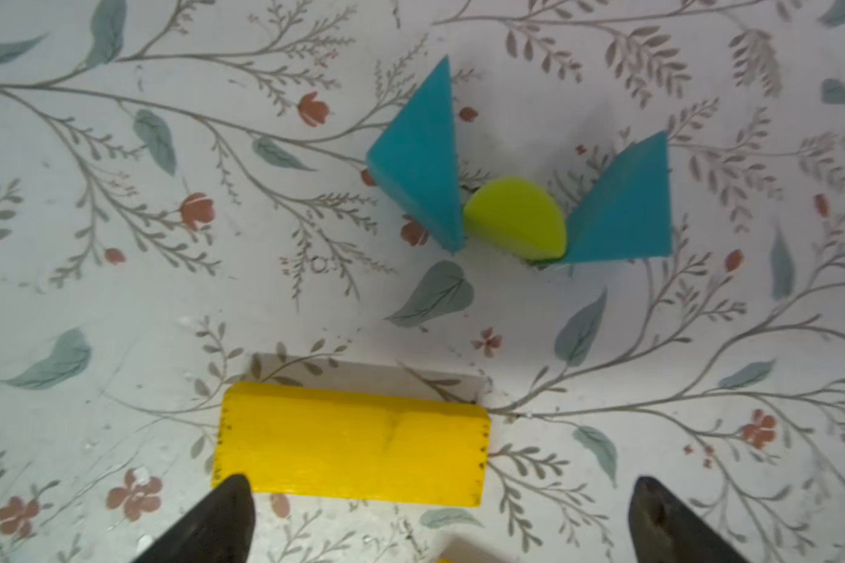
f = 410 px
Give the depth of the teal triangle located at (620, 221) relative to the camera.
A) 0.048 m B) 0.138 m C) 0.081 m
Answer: B
